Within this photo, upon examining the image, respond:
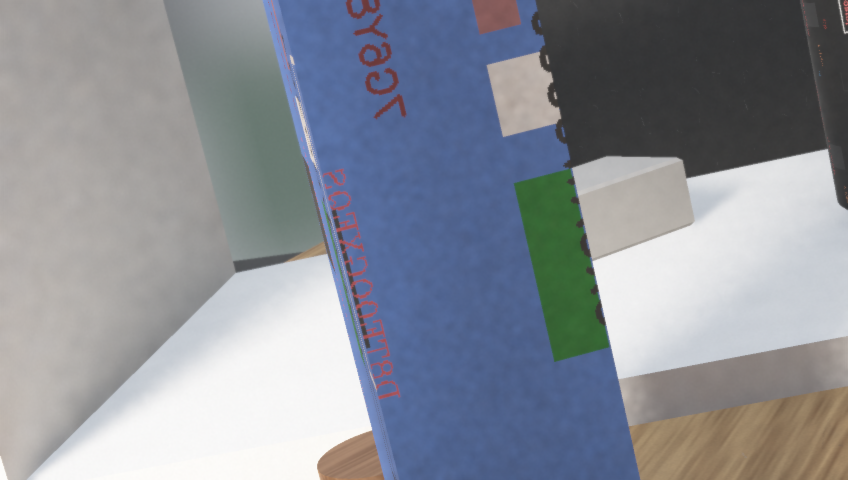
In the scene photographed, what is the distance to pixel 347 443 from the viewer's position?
369mm

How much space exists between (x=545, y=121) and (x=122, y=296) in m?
0.374

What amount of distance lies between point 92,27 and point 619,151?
437mm

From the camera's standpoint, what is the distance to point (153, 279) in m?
0.615

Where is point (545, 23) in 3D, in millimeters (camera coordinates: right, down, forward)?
(79, -140, 951)

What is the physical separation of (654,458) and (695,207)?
0.248m

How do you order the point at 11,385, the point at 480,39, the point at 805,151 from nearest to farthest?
1. the point at 480,39
2. the point at 11,385
3. the point at 805,151

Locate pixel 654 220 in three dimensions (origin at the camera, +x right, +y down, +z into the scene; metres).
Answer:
(0.092, -0.008, 0.586)

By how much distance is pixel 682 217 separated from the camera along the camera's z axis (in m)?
0.592

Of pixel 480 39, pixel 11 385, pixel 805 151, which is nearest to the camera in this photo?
pixel 480 39

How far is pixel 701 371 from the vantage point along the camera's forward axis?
1.379 feet

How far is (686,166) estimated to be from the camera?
934mm

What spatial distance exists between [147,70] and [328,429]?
0.905ft

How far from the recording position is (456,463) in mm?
239

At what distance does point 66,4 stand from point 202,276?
15.2 cm

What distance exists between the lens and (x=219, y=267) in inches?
27.88

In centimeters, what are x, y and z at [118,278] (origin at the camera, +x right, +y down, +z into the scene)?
(-12.0, 1.5, 57.7)

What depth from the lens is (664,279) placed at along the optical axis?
52.2cm

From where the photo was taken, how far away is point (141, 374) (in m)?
0.568

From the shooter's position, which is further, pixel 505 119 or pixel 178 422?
pixel 178 422

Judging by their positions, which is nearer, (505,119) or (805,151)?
(505,119)

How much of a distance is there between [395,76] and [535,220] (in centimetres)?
3.2

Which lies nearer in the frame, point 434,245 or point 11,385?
point 434,245
